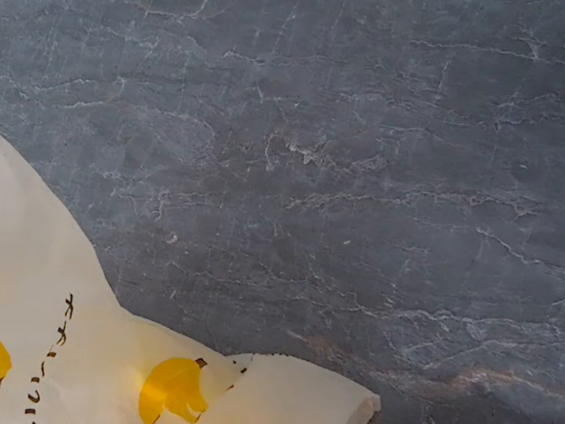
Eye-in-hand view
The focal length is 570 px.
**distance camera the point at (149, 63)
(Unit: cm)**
48.7 cm.

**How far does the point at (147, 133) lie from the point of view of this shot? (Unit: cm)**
46.4 cm.

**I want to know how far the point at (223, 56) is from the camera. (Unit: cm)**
47.1 cm.

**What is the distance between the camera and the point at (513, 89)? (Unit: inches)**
16.4 in.

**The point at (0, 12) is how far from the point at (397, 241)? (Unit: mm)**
441 mm.

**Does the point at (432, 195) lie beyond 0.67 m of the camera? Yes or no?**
No.

